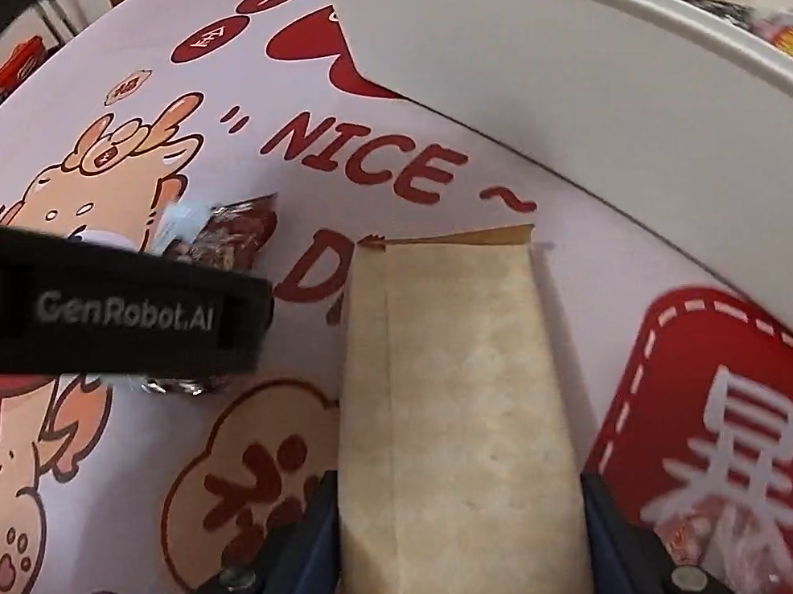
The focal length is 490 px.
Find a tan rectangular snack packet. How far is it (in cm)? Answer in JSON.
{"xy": [461, 429], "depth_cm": 11.0}
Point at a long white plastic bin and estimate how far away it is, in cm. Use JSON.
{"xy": [622, 140], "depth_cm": 13.3}
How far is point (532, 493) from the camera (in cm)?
10.3
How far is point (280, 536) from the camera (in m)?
0.09
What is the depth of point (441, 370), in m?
0.12
